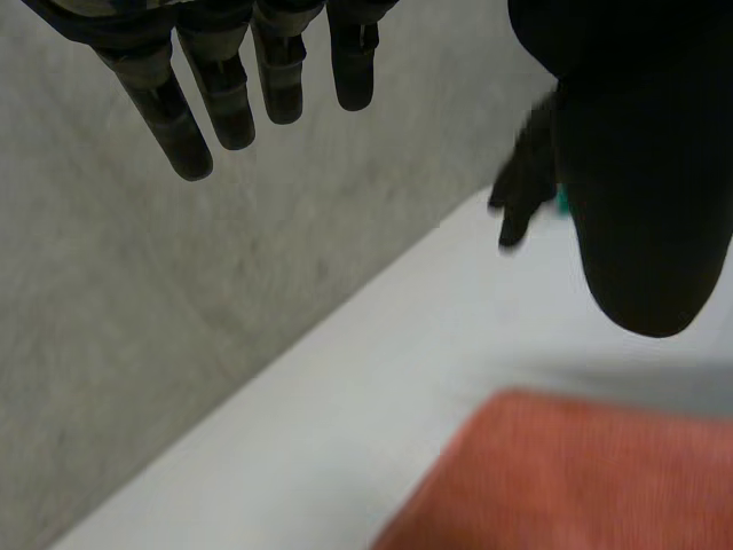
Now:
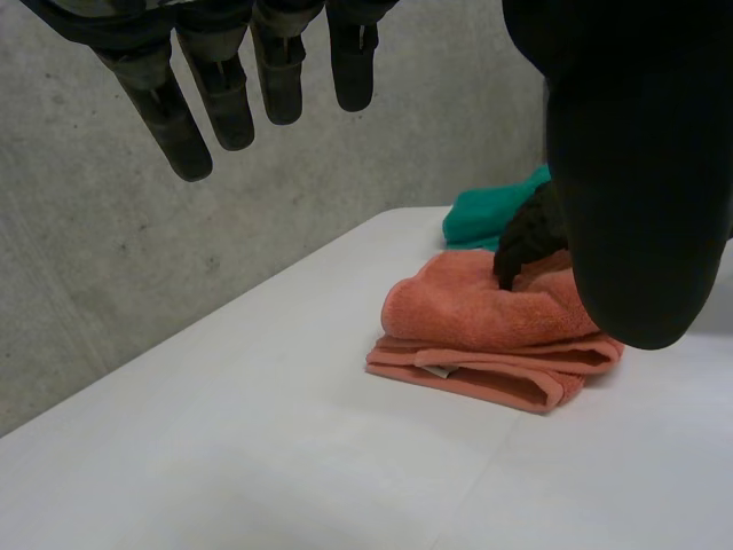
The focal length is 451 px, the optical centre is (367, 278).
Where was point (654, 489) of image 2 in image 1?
out of view
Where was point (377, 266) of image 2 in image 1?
[487, 244]
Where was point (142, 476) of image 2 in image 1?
[296, 477]
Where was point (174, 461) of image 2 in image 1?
[323, 461]
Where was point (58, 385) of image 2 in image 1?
[205, 400]
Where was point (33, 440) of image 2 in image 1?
[193, 451]
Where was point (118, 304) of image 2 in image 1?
[243, 319]
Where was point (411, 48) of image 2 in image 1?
[482, 14]
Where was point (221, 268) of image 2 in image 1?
[330, 272]
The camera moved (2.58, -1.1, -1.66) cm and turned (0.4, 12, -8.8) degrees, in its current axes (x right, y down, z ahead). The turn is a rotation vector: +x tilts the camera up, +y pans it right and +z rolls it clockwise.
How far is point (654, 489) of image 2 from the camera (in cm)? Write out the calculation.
Match in image 1: out of view, so can't triangulate
Depth ≈ 26.1 cm
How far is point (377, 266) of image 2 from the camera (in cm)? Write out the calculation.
Match in image 1: (487, 244)
Lens distortion: small
Without the rotation = (487, 244) rotated by (-0.4, -12, 8.8) degrees = (394, 259)
Shift in x = 394 − 377 = 17 px
Pixels from centre = 394 − 367 = 27 px
Depth = (focal length × move right − pixels from centre × move ahead) / shift = (451 × 2.58 − 27 × (-1.66)) / 17 = (1163.58 − (-44.82)) / 17 = 1208.4 / 17 = 71.1 cm
